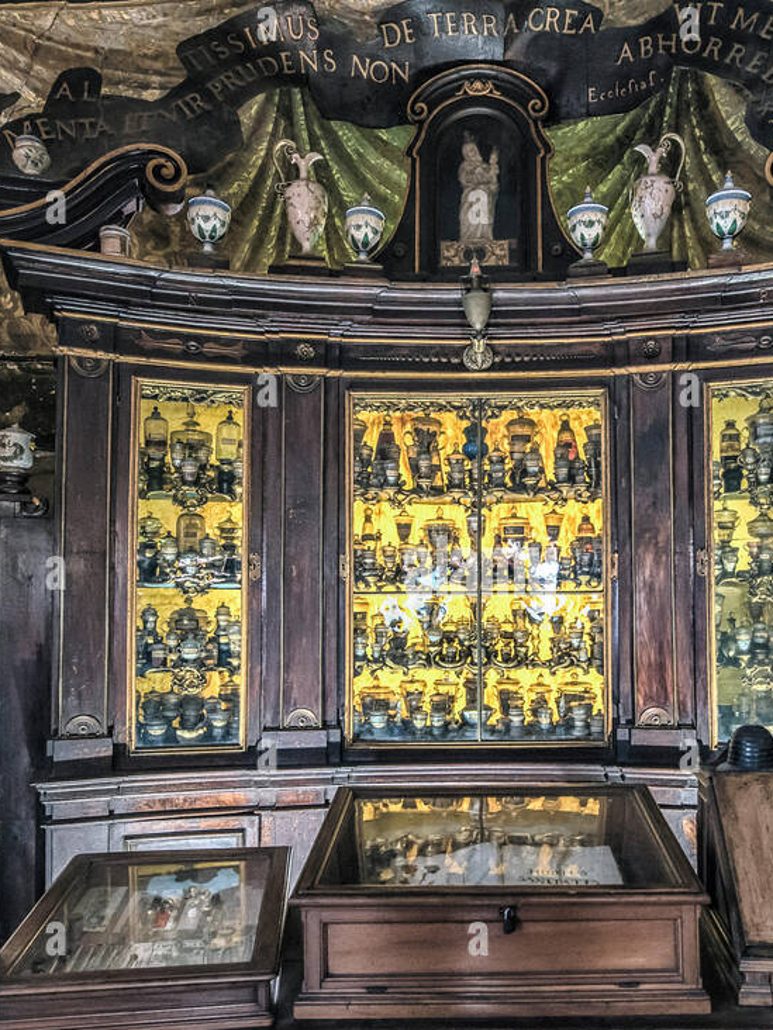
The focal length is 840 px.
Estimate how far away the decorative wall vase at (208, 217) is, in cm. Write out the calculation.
Endpoints: (208, 189), (208, 253)
True size ≈ 35.7 cm
Size in the image = 253 - 189 = 64 px
Depth = focal length × true size / size in the image = 840 × 35.7 / 64 = 468.6 cm
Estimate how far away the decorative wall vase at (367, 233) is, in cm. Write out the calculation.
Endpoints: (365, 203), (365, 262)
True size ≈ 34.0 cm
Size in the image = 262 - 203 = 59 px
Depth = focal length × true size / size in the image = 840 × 34.0 / 59 = 484.1 cm
